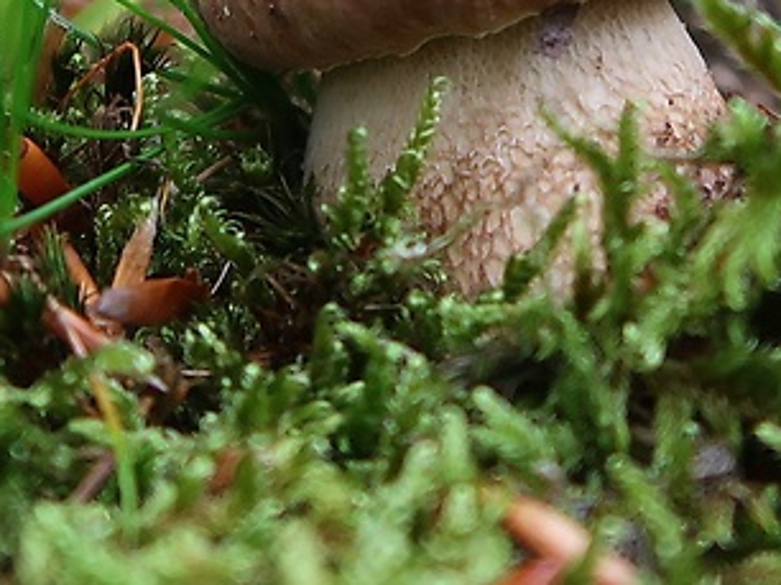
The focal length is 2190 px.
How much distance separates the camera from the mushroom stem (centimetres)? Leave out the unit. 21.9
I need the actual distance from the spot at [287, 21] to the mushroom stem at [516, 118], not the on-screen one. [centimetres] Leave out the unit. 2.5
How far is the spot at [713, 226] to the spot at [731, 338] (centimetres)? Leave out the unit. 1.0
